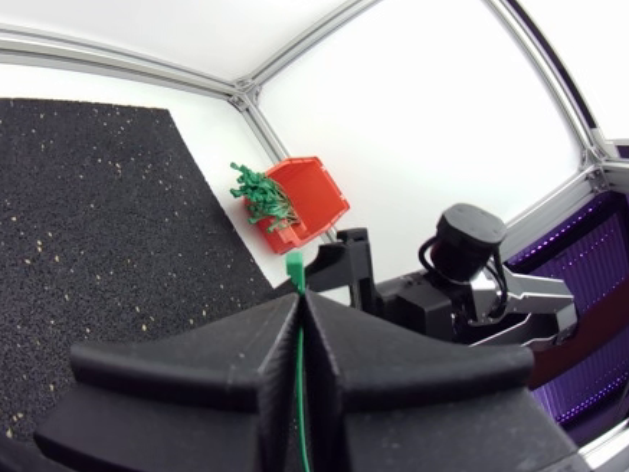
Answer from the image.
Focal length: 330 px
depth reading for the spot at pixel column 118, row 197 (millimeters): 336
which nearer the spot at pixel column 456, row 52 vs the spot at pixel column 163, row 428: spot at pixel column 163, row 428
camera-to-spot at pixel column 372, row 190 distance (millimeters): 837
lens-to-spot at pixel column 179, row 317 distance (millimeters): 334
depth to the spot at pixel column 92, row 331 (millimeters): 234
real distance the spot at pixel column 372, row 190 to the spot at pixel column 163, row 428 (millimeters): 834
the spot at pixel column 206, row 464 camera depth (millimeters): 29
